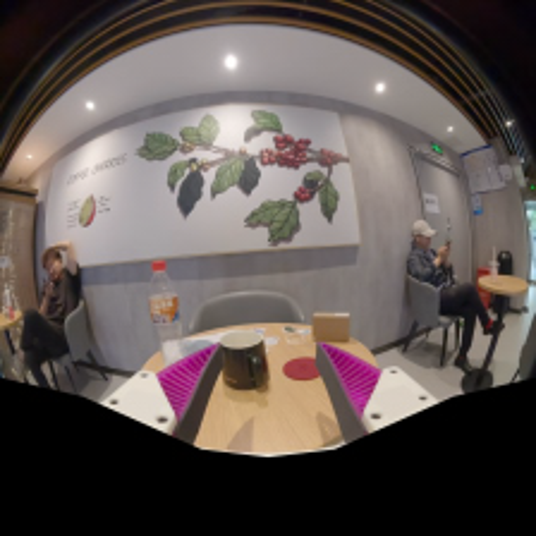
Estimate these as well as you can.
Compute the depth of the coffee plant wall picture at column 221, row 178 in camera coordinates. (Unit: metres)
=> 1.346
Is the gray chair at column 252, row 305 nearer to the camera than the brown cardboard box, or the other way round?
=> brown cardboard box
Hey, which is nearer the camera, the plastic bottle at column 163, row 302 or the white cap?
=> plastic bottle
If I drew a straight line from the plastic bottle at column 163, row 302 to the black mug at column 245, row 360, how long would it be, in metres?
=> 0.187
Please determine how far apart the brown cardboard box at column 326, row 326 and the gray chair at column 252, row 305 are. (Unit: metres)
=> 0.814
